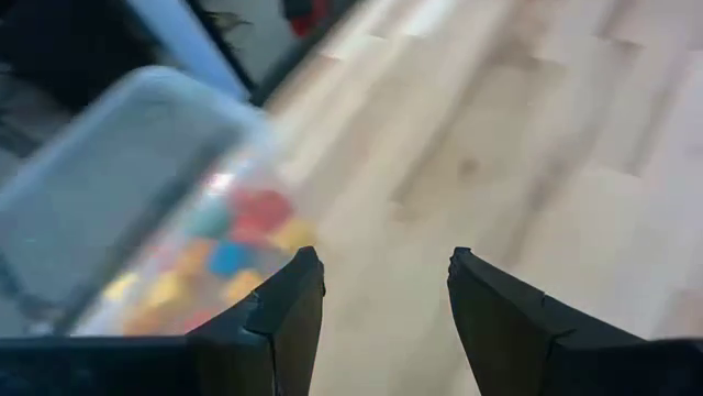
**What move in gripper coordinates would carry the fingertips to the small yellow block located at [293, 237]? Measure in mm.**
68 to the left, 90 down, 205 forward

